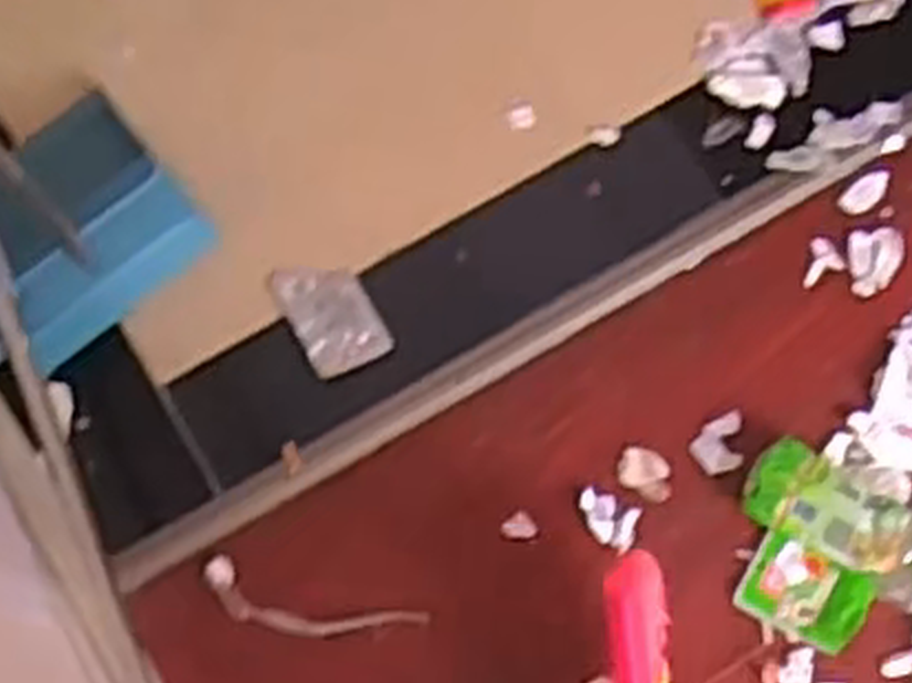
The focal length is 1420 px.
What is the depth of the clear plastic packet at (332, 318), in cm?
144.1
